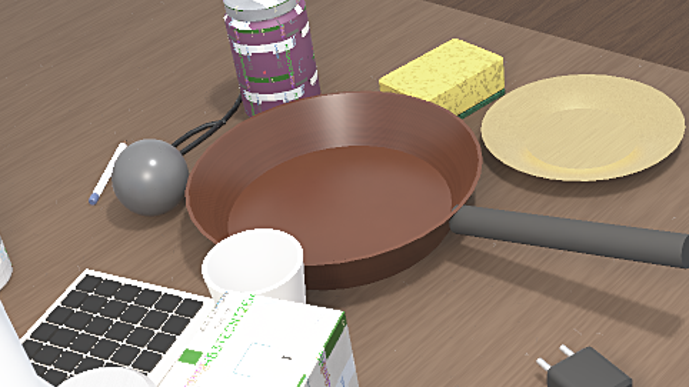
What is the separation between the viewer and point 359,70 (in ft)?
3.443

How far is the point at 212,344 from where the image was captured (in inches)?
19.80

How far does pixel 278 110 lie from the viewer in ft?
3.034

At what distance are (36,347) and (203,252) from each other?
0.159 m

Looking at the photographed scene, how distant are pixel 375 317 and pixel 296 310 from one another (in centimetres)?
24.5

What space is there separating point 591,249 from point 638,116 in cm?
23.9

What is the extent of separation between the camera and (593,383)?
0.647m

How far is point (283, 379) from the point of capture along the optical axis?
47.8 centimetres

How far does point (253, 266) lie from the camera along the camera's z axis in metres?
0.715

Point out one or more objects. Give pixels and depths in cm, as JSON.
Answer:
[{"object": "plate", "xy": [582, 127], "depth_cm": 90.5}, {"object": "sponge", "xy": [450, 77], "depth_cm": 93.2}, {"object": "pan", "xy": [378, 190], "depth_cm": 87.2}, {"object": "ball", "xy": [150, 177], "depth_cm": 84.9}]

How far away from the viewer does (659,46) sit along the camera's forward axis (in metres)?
2.493

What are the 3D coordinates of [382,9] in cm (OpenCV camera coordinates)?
(4.2, -20.6, 115.4)

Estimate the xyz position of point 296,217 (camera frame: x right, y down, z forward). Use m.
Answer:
(-0.040, 0.020, 0.856)

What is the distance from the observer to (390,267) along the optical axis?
77.1 cm

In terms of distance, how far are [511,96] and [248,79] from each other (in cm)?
24.0
